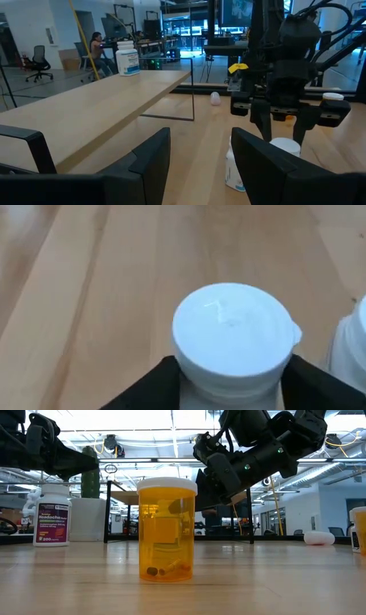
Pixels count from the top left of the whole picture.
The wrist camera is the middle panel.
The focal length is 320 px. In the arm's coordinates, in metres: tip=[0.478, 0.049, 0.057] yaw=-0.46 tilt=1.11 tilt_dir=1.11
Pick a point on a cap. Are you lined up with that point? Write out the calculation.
Cap: at (233, 332)
Spot straight below the gripper: (228, 368)
Offset right in the image ≈ 0.001 m
Offset up in the image ≈ 0.004 m
Image right, in the arm's axes = (cos(yaw), sin(yaw)) = (cos(-0.46), sin(-0.46)) = (0.896, -0.444)
Image up, in the arm's axes = (-sin(yaw), cos(yaw)) = (0.444, 0.896)
Move = offset right × image right + offset up × image up = 0.001 × (0.896, -0.444) + 0.004 × (0.444, 0.896) = (0.003, 0.003) m
Goal = tip + move = (0.478, 0.049) + (0.003, 0.003) = (0.481, 0.052) m
Distance to move = √(0.003² + 0.003²) = 0.004 m
Lined up (within 0.02 m)? 0.004 < 0.02, so yes
